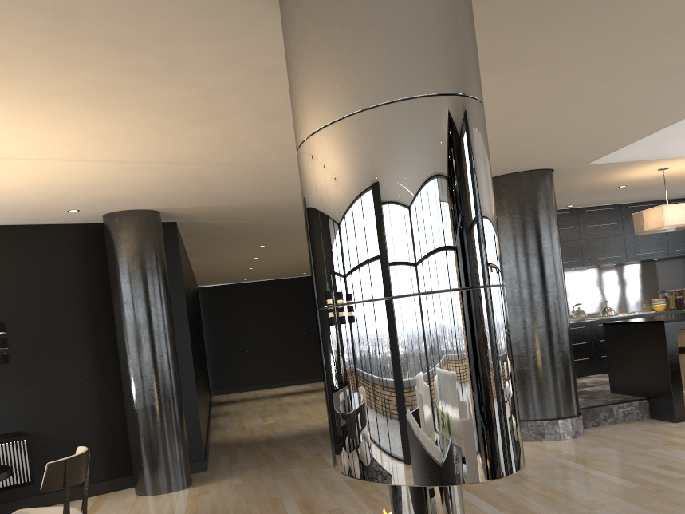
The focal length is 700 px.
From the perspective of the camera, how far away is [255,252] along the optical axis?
1156cm

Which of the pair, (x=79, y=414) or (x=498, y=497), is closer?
(x=498, y=497)

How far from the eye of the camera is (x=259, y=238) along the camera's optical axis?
9891mm

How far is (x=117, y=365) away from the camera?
23.6 feet

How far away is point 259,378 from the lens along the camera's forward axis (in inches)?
691

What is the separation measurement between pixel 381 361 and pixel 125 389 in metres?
5.13

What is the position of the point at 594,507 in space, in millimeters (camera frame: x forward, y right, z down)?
(4576, 1696, 1676)

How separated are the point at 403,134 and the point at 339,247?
16.7 inches

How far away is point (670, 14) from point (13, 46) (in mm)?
3040

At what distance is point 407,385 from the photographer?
215cm

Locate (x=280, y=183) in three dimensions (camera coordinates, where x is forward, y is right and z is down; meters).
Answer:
(6.41, -0.56, -0.65)

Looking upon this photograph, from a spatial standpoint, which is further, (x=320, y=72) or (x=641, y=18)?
(x=641, y=18)

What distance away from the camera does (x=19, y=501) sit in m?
6.48

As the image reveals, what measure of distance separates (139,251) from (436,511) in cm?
507

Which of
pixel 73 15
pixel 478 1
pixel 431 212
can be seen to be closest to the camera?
pixel 431 212

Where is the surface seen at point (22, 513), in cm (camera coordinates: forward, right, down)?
(442, -206, 165)

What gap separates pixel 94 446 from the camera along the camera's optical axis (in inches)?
273

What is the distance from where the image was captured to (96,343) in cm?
711

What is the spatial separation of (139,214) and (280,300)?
36.5ft

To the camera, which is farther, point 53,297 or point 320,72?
point 53,297

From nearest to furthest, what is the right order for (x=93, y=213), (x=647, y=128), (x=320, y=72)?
(x=320, y=72) → (x=647, y=128) → (x=93, y=213)

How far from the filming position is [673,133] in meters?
7.47

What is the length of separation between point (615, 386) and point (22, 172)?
261 inches
